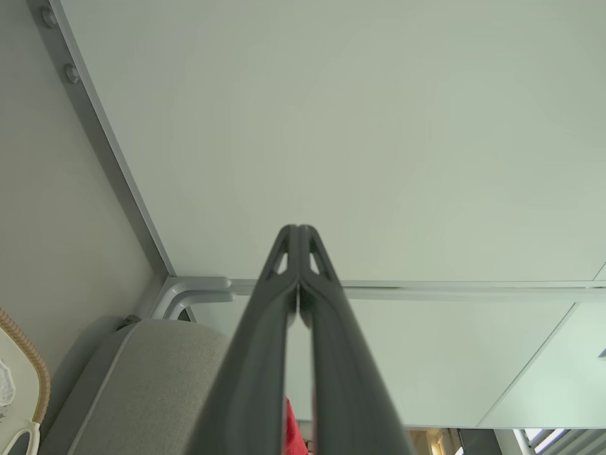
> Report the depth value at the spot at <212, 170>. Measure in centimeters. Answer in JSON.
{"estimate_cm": 67.6}
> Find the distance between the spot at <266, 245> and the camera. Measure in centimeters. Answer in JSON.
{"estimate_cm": 78.5}
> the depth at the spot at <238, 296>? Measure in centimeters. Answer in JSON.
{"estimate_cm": 88.3}
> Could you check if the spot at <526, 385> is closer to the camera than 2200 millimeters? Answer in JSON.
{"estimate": true}
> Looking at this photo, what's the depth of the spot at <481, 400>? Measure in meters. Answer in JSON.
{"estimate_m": 1.105}
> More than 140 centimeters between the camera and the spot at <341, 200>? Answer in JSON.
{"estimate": false}
